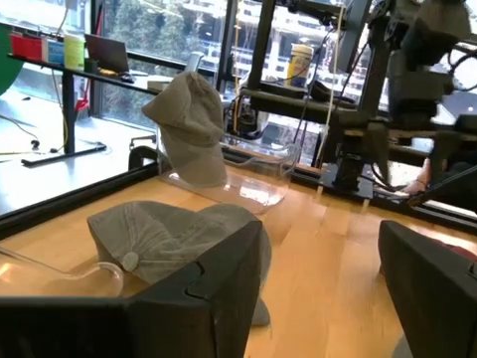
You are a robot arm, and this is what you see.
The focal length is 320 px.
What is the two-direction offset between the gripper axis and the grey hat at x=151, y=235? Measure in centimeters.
left by 14.2, down by 9.9
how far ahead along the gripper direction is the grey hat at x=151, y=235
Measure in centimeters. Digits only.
17.9
